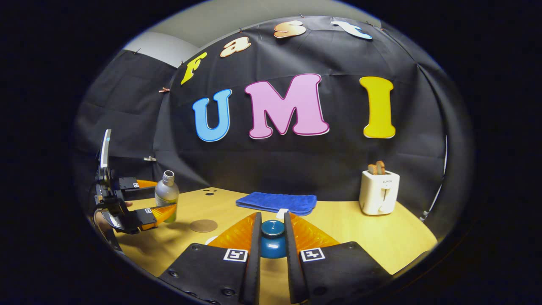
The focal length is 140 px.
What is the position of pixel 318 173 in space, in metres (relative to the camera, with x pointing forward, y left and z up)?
(0.599, -0.212, -0.089)

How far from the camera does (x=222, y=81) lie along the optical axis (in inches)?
30.25

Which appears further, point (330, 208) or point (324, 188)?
point (324, 188)

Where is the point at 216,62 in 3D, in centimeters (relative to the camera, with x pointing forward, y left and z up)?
(81.1, 47.6, 90.9)

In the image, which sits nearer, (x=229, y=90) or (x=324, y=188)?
(x=324, y=188)

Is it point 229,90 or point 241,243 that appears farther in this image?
point 229,90

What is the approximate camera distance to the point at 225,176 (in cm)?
83.1

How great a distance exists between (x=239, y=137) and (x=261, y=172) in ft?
0.822

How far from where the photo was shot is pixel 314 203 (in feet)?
1.828

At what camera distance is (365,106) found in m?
0.438

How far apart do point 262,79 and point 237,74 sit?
0.215 metres

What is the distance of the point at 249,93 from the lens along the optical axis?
680 millimetres

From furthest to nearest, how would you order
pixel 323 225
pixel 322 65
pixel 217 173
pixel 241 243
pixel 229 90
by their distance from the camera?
1. pixel 217 173
2. pixel 229 90
3. pixel 322 65
4. pixel 323 225
5. pixel 241 243

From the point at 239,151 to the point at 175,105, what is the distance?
1.003 m

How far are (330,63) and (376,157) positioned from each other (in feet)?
1.794

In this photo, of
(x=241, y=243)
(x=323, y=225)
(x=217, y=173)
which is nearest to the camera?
(x=241, y=243)

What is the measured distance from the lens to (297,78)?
559mm

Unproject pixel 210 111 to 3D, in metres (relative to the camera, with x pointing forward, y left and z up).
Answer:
(0.810, 0.424, 0.348)

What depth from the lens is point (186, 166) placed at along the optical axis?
970 millimetres

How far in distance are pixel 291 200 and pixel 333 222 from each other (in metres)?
0.251

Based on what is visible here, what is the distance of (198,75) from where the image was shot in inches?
35.27

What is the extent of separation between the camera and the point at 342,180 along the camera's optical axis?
0.556m

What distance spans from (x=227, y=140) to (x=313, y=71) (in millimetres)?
642
